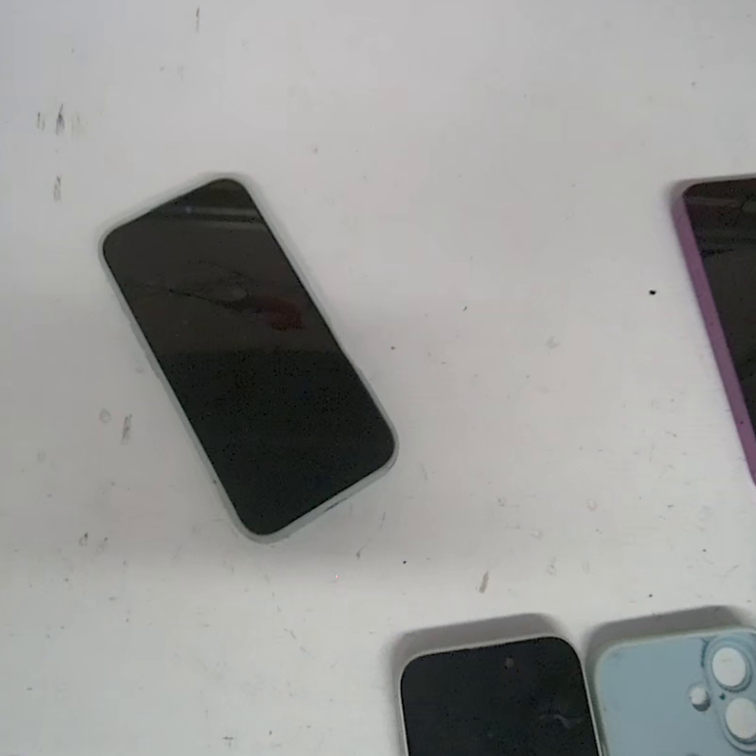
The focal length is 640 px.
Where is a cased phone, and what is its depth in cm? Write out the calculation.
Pixel: (245, 355)
Edges: (171, 198), (328, 503)
Span in pixels = √((328 − 171)² + (503 − 198)²) = 343 px
True span ≈ 14.7 cm
Depth = focal length × true span / span in pixels = 640 × 14.7 / 343 = 27.4 cm
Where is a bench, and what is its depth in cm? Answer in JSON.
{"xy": [326, 17], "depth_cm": 34.2}
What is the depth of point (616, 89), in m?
0.34
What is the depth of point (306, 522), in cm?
25.8
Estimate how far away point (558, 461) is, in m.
0.28
